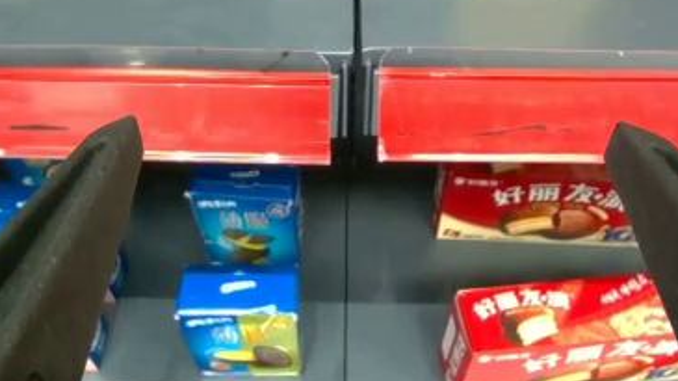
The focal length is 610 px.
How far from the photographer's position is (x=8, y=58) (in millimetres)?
252

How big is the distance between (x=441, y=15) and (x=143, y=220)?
0.508 meters

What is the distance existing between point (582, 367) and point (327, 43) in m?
0.413

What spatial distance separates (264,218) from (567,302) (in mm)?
277

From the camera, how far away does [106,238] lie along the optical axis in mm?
106

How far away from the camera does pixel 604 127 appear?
256mm

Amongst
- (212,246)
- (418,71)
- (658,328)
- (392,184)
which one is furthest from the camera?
(392,184)

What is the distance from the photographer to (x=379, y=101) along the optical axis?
9.91 inches

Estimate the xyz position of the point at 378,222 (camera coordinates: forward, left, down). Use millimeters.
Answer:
(692, -44, 35)

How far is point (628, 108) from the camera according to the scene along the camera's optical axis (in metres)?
0.253

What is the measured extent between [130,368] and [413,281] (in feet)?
0.971

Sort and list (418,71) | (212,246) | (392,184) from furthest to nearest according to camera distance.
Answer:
(392,184) → (212,246) → (418,71)

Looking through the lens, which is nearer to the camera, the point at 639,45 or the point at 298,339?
the point at 639,45

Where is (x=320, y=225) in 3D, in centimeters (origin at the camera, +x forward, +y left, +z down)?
(69.0, 2.2, 3.9)

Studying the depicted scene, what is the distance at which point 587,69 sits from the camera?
0.248m

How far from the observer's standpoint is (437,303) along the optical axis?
63.6 cm

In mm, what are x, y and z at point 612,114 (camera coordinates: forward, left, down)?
(253, -115, -32)

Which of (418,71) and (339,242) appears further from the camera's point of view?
(339,242)

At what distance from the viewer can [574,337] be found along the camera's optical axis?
49.8 cm

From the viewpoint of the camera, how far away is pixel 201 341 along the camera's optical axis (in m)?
0.526

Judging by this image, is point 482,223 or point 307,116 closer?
point 307,116

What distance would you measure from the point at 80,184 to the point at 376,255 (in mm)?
579

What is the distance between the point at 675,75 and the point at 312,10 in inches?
6.12
